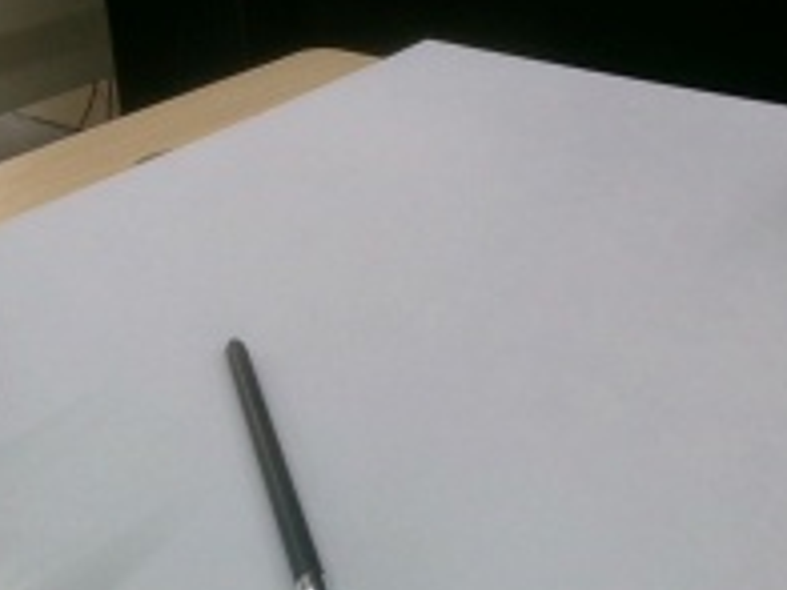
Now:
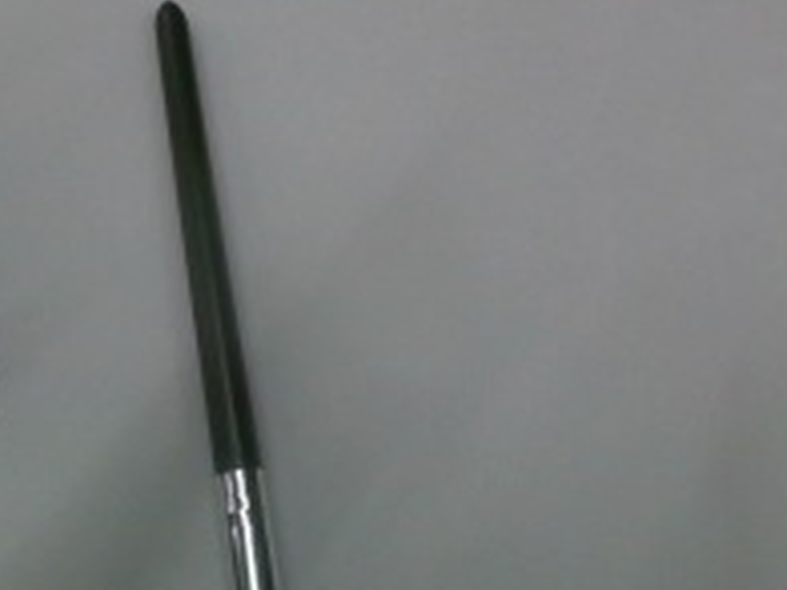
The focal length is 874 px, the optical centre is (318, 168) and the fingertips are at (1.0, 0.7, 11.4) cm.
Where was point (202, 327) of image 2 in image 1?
[275, 505]
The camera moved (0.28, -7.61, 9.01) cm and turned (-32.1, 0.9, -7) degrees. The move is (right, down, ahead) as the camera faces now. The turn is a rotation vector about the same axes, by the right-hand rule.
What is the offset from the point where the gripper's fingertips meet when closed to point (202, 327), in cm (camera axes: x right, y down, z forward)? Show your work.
In image 1: (275, 505)
Lens distortion: small
Without the rotation = (275, 505) rotated by (32.1, -0.9, 7) degrees = (254, -9)
Shift in y = -9 - 327 = -336 px
Pixels from centre = -9 - 168 = -177 px
Depth = (focal length * move down - pixels from centre * move ahead) / shift = (874 * (-7.61) - (-177) * 9.01) / (-336) = (-6651.14 - (-1594.77)) / (-336) = -5056.37 / (-336) = 15.0 cm
Right of the camera = (x - centre x) * depth / focal length = (202 - 318) * 15.0 / 874 = -2.0 cm
Down from the camera = (y - centre y) * depth / focal length = (327 - 168) * 15.0 / 874 = 2.7 cm
Offset = (right, down, depth) - fingertips = (-2.0, 2.7, 15.0) - (1.0, 0.7, 11.4) = (-3.0, 2.0, 3.6) cm
Between the fingers? no
